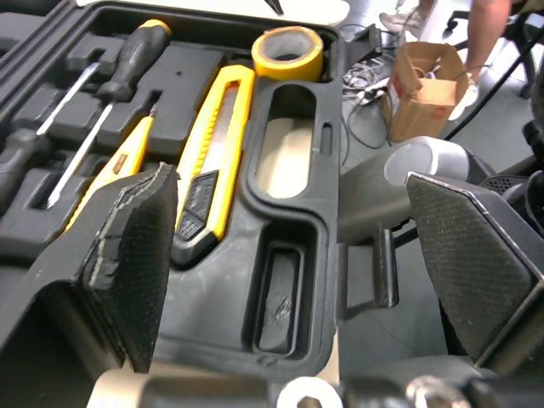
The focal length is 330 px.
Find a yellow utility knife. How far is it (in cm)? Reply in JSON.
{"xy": [212, 152], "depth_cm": 18.5}
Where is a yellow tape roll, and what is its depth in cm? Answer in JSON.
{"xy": [287, 53], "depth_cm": 22.6}
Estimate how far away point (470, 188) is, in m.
0.079
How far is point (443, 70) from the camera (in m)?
1.101
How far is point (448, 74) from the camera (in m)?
1.080
